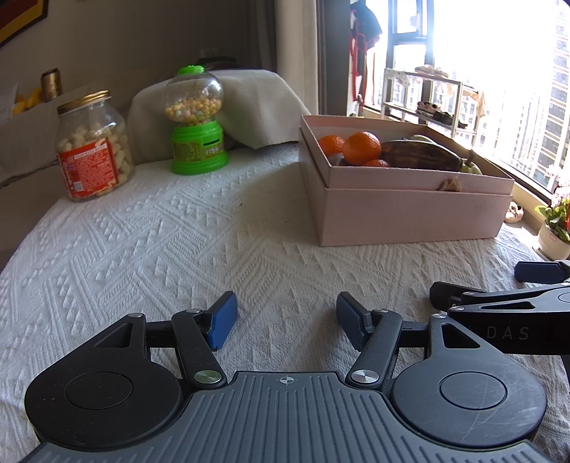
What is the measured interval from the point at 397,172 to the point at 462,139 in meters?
2.059

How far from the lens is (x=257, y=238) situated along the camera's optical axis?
0.224 metres

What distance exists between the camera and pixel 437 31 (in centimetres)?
166.1

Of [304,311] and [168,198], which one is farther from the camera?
[168,198]

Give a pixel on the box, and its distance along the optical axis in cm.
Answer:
(410, 217), 20.0 cm

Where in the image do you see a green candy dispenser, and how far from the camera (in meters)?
(197, 121), 0.318 meters

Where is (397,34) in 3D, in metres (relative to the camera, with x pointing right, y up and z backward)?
(1.223, 2.219, -2.118)

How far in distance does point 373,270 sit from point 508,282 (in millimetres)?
131

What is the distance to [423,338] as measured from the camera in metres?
0.082

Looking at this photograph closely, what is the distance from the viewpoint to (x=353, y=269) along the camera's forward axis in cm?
19.2

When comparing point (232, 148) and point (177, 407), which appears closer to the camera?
point (177, 407)

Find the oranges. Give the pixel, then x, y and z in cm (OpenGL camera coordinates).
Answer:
(362, 148), at (7.8, 9.0, -25.8)

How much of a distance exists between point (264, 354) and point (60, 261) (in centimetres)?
22.4

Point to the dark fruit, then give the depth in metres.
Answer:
(420, 156), 0.217 metres

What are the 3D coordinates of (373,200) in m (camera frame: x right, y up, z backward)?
(0.064, 0.026, -0.189)

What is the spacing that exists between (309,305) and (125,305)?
12.8 centimetres

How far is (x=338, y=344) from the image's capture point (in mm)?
141

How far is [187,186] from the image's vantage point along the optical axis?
31.1 cm

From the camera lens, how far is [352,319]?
0.362ft

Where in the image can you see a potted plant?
(556, 228)

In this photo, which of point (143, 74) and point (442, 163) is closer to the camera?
point (442, 163)

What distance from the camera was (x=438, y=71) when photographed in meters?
1.464
